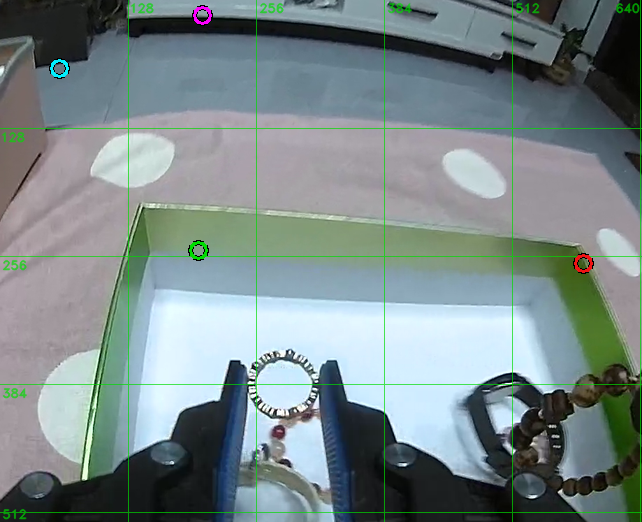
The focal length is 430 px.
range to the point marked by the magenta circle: 55.2 inches
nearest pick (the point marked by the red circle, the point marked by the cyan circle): the point marked by the red circle
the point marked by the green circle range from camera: 8.8 inches
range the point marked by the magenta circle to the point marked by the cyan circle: 22.8 inches
